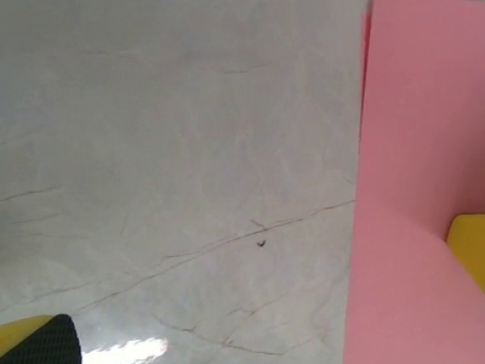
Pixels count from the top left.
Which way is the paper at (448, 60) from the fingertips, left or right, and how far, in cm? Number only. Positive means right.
6.8

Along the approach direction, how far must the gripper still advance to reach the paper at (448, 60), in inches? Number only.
5.5

